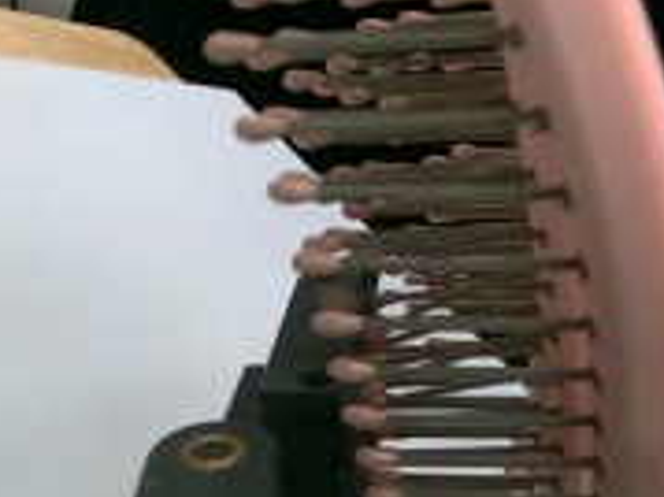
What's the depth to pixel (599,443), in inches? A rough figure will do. roughly 3 inches
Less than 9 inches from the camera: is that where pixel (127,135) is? nope
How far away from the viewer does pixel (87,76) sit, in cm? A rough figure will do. roughly 47 centimetres
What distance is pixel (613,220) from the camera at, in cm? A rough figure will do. roughly 6 centimetres
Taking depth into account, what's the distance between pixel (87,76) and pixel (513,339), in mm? roughly 434 millimetres
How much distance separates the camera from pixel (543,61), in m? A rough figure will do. roughly 0.06 metres
